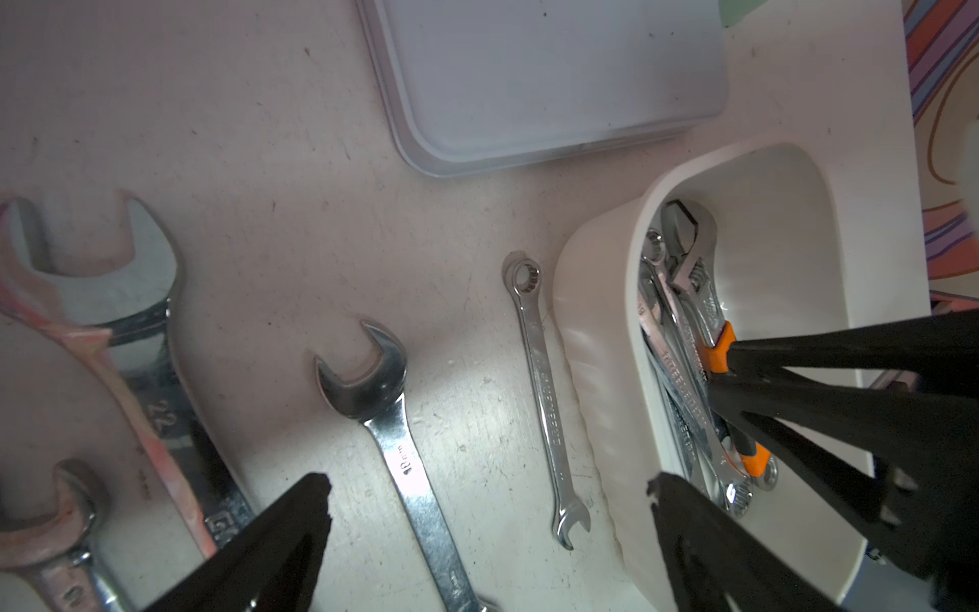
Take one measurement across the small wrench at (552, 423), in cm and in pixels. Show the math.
Real span: about 14.0 cm
Endpoints: (520, 259), (572, 526)
Span in pixels = sqrt((572 - 520)^2 + (526 - 259)^2) = 272 px
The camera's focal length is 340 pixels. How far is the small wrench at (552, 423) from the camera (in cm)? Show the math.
Depth = focal length * real span / span in pixels = 340 * 14.0 / 272 = 17.5 cm
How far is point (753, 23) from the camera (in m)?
0.255
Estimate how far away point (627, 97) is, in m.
0.170
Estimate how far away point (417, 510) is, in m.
0.151
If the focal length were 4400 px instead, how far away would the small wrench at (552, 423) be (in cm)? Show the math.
Depth = focal length * real span / span in pixels = 4400 * 14.0 / 272 = 226.5 cm
